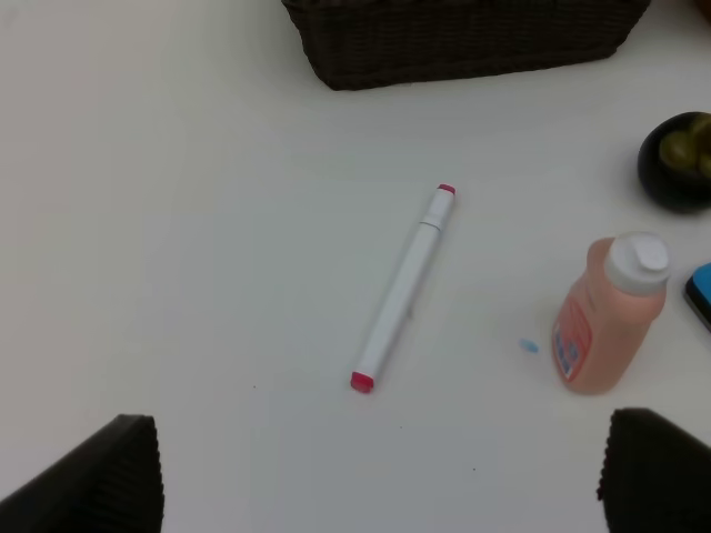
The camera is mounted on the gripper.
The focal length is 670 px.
### How far back from the lens is the marker @ [404, 289]? Use cm.
39.4

### Quick check: how far is the spot at pixel [466, 82] from the marker @ [404, 289]? Use cm.
19.4

### What distance separates the spot at pixel [191, 92] from the camera? Use cm.
50.0

### What's the depth to the spot at pixel [466, 82]? Use cm.
50.5

### Where along the depth axis is the spot at pixel [312, 83], counting from the camera? Use cm.
50.5

### Next, the distance between the spot at pixel [312, 83] and the spot at pixel [133, 337]. Use cm.
23.2

